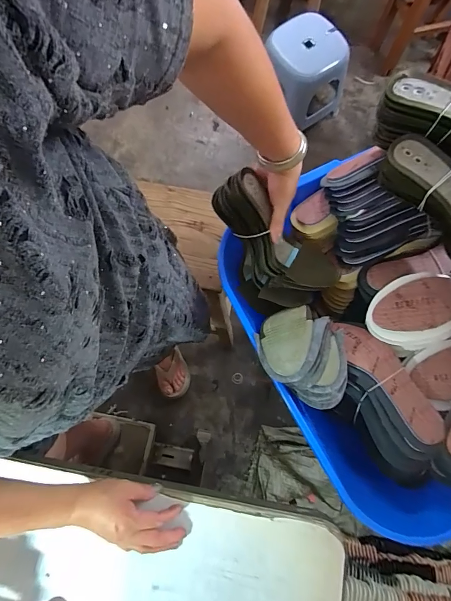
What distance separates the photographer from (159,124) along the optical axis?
156.3cm

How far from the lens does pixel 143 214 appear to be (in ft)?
1.367

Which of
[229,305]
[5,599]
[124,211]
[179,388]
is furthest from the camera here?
[179,388]

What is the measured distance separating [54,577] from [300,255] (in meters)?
0.614

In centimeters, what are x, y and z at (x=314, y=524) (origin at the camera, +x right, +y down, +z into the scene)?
(13.0, 32.9, 49.8)

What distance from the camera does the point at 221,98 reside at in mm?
361

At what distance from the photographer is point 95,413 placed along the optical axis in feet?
3.943

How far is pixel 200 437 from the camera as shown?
3.732 ft

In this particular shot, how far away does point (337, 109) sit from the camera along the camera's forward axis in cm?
150.2

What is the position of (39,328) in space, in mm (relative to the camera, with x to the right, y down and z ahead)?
(-93, 14, 171)

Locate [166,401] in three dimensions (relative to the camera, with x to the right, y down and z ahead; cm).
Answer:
(-21.9, 37.6, 127.3)

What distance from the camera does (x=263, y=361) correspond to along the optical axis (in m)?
0.548

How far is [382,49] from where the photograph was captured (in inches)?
62.42

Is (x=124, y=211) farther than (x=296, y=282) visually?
No

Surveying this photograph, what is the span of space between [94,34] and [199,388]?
1.211m

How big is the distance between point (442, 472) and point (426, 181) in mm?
466

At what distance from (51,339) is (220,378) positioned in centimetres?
114.7

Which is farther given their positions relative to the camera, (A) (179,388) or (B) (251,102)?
(A) (179,388)

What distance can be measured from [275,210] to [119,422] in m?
0.991

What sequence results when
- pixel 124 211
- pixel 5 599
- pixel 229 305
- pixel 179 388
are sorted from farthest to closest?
pixel 179 388 → pixel 229 305 → pixel 5 599 → pixel 124 211

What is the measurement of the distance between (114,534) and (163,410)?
0.843 m

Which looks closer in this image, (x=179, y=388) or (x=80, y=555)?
(x=80, y=555)

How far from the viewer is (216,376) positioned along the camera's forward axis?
1.291 m
